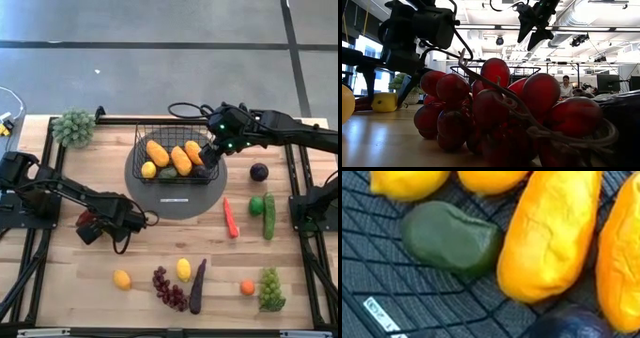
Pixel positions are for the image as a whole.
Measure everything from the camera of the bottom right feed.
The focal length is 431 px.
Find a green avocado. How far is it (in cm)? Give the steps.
Position in the image: (449, 239)
Edge pixels: (403, 218), (495, 258)
Size in the image = √((495 - 403)² + (258 - 218)²) = 100 px
Physical size ≈ 7.3 cm
Distance = focal length × physical size / size in the image = 431 × 7.3 / 100 = 31.5 cm
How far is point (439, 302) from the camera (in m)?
0.342
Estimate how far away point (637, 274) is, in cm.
26.5
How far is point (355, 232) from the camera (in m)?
0.342
